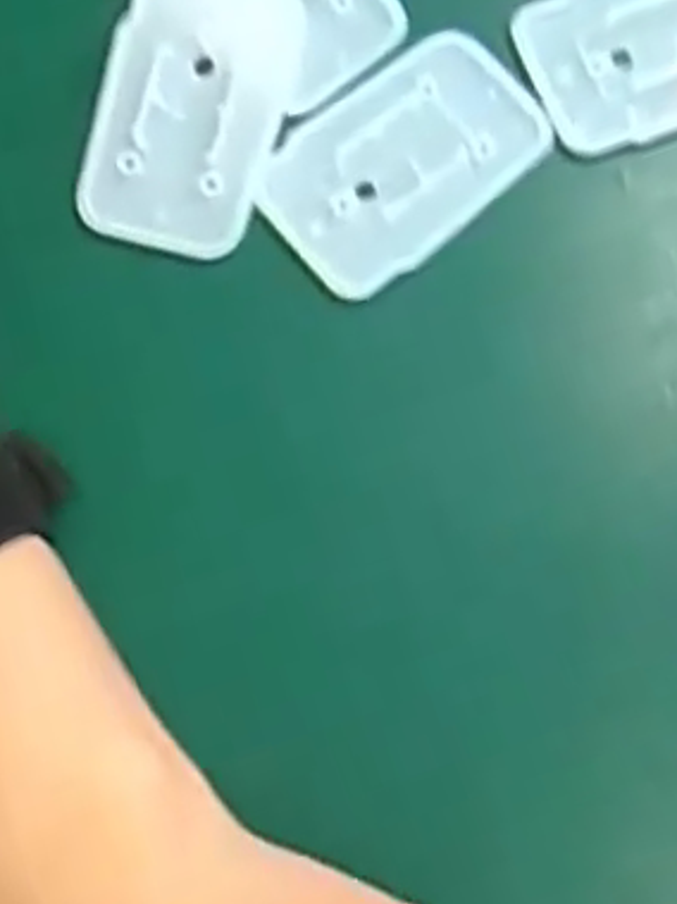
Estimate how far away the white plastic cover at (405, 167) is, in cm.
33.2
